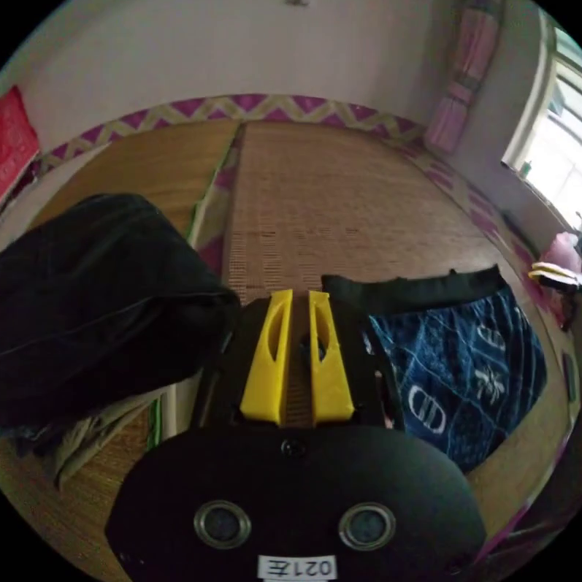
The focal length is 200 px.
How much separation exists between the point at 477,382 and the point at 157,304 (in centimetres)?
52.0

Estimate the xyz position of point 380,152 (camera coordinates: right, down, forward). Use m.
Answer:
(0.504, -0.801, 0.959)

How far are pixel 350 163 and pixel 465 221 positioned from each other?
1.861ft

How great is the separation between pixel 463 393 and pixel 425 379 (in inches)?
3.73

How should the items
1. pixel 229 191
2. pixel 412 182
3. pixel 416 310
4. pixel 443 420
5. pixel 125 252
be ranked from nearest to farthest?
pixel 125 252 → pixel 443 420 → pixel 416 310 → pixel 229 191 → pixel 412 182

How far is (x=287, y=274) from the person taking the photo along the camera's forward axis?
389 mm

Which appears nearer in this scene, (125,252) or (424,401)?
(125,252)

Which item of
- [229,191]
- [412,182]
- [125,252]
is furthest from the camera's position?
[412,182]

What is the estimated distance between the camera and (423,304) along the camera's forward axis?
1.251 feet

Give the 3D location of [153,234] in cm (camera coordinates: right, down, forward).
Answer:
(-15.2, -6.2, 19.4)

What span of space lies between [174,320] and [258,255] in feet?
0.850

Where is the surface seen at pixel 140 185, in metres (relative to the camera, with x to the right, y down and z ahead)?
(-0.529, -0.363, 0.551)

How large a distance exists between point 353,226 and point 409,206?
0.320 m

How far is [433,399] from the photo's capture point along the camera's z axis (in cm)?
26.2

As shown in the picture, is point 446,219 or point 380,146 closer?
point 446,219

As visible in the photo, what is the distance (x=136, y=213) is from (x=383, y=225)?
56.4 cm

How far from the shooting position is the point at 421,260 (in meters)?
0.464

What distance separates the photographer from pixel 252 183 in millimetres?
576

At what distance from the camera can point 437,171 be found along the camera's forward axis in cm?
99.6

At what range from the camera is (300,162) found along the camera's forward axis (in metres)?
0.708

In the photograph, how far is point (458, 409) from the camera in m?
0.247

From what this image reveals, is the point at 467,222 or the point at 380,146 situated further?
the point at 380,146

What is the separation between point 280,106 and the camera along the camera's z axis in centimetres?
110.8
